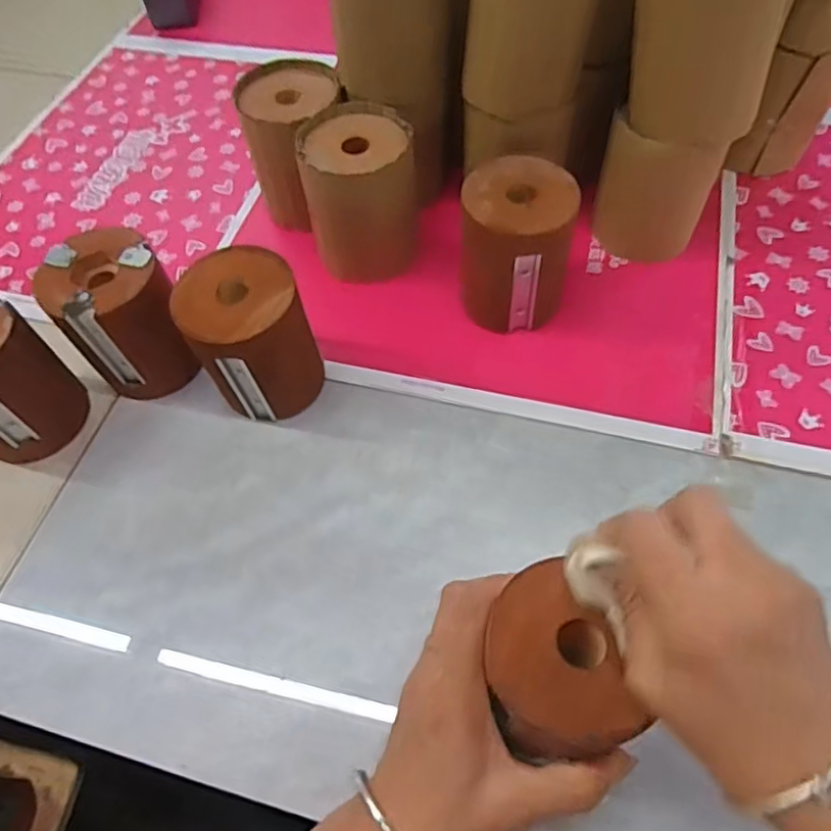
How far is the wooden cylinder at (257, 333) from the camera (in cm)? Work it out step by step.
Edges: (216, 250), (275, 421)
True size ≈ 12.4 cm
Size in pixels = √((275 - 216)² + (421 - 250)²) = 181 px
Focal length ≈ 640 px
Distance = focal length · true size / size in pixels = 640 · 12.4 / 181 = 43.8 cm
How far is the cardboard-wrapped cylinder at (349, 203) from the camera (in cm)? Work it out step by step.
Edges: (352, 100), (364, 284)
True size ≈ 14.6 cm
Size in pixels = √((364 - 352)² + (284 - 100)²) = 184 px
Distance = focal length · true size / size in pixels = 640 · 14.6 / 184 = 50.8 cm
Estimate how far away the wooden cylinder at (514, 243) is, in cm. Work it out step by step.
Edges: (520, 154), (520, 330)
True size ≈ 12.9 cm
Size in pixels = 330 - 154 = 176 px
Distance = focal length · true size / size in pixels = 640 · 12.9 / 176 = 46.9 cm
